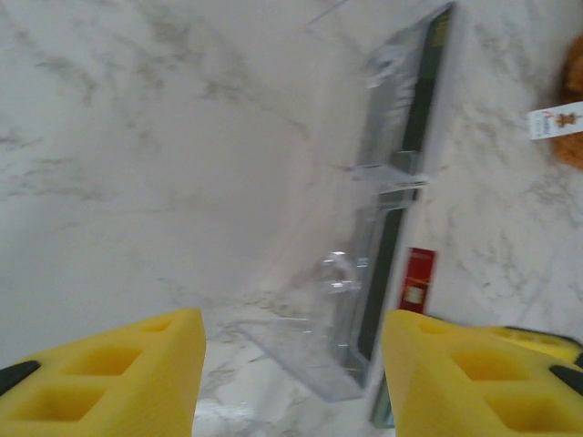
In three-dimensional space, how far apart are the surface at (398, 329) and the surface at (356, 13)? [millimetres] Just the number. 250
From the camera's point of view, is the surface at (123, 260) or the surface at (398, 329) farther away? surface at (123, 260)
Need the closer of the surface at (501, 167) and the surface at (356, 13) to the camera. surface at (356, 13)
